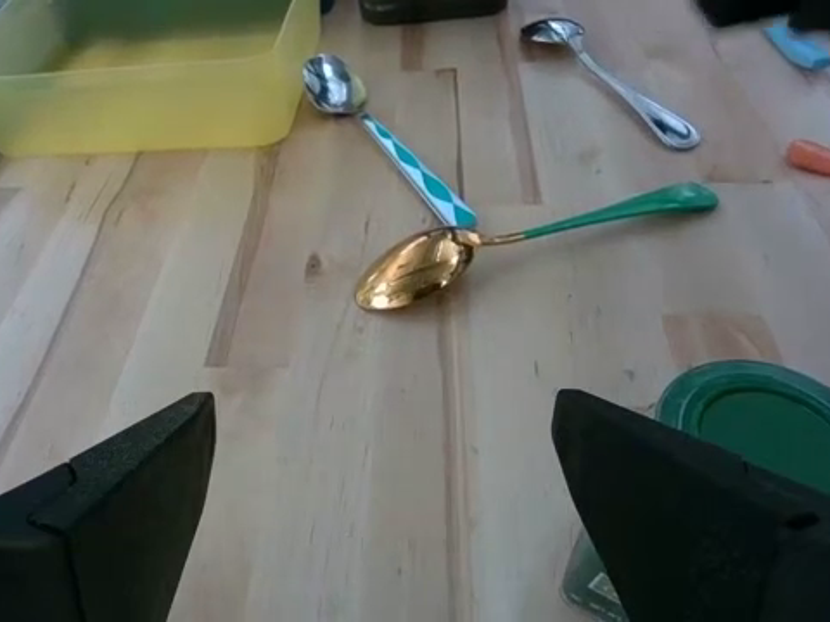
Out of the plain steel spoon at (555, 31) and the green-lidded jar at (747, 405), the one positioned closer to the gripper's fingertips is the green-lidded jar.
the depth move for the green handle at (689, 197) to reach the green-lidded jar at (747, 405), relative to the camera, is closer
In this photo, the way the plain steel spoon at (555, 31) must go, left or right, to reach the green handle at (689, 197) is right.
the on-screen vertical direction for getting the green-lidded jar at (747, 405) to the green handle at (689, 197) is up
